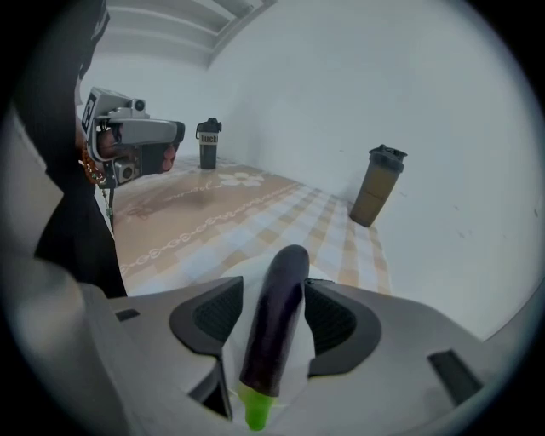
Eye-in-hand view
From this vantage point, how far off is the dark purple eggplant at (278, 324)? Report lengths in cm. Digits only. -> 6.7
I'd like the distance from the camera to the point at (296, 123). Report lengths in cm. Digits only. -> 48.1
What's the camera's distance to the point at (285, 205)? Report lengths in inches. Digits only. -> 13.2
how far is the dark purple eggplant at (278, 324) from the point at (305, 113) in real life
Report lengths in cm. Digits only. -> 64.0
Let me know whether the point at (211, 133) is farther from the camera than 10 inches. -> yes
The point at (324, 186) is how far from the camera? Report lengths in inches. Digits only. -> 20.5
